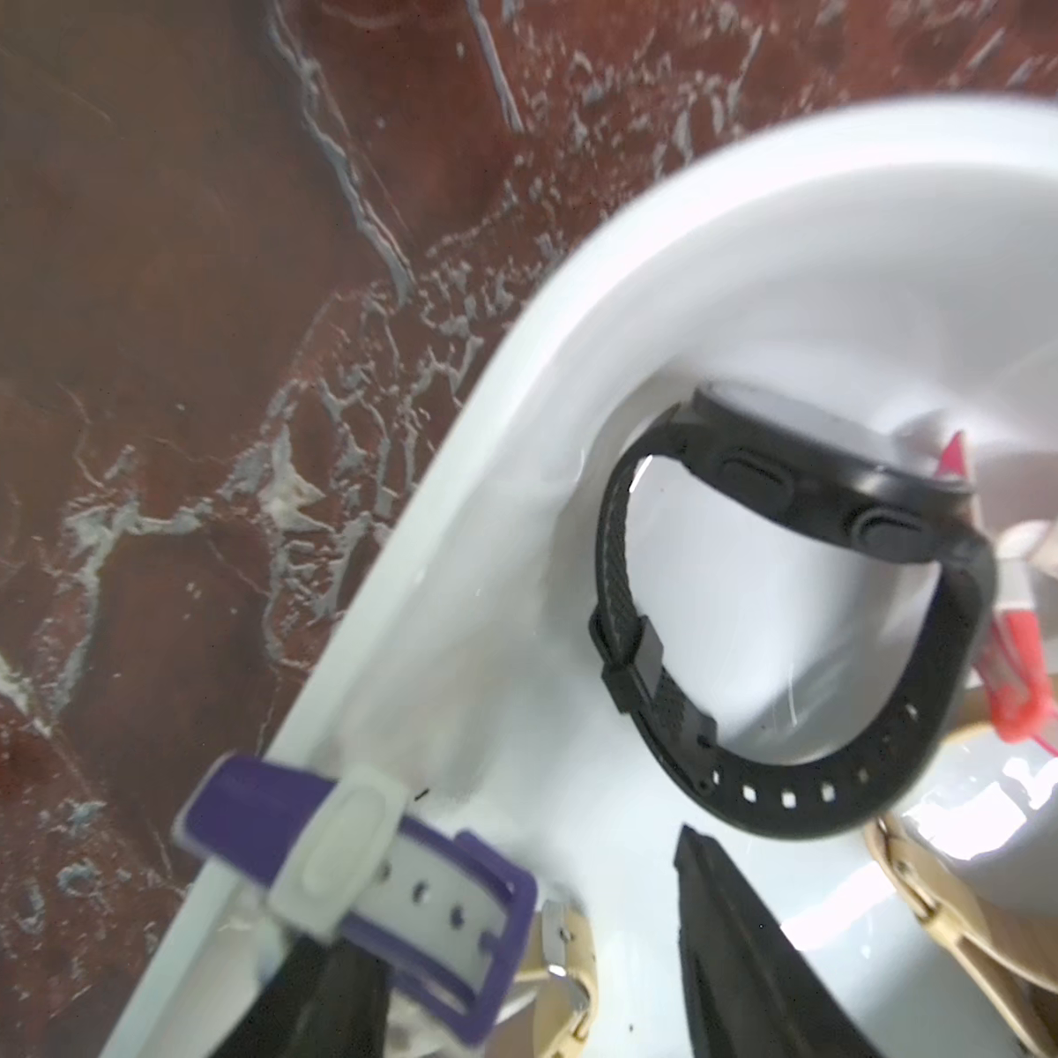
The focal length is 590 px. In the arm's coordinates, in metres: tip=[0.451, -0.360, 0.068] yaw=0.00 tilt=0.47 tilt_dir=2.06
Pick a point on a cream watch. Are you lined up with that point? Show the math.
Cream watch: at (1037, 960)
Where the gripper would land: (539, 861)
Gap right in the picture ≈ 0.087 m
Gap up in the picture ≈ -0.026 m
Picture right, in the arm's axes = (cos(yaw), sin(yaw)) = (cos(0.00), sin(0.00)) = (1.000, 0.000)
Picture up, in the arm's axes = (-sin(yaw), cos(yaw)) = (0.000, 1.000)
Move = gap right * picture right + gap up * picture up = 0.087 * (1.000, 0.000) + (-0.026) * (0.000, 1.000) = (0.087, -0.026) m
New position = tip + move = (0.451, -0.360) + (0.087, -0.026) = (0.538, -0.386) m
Distance to move = sqrt(0.087^2 + (-0.026)^2) = 0.091 m
Lined up (within 0.02 m)? 0.091 >= 0.02, so no
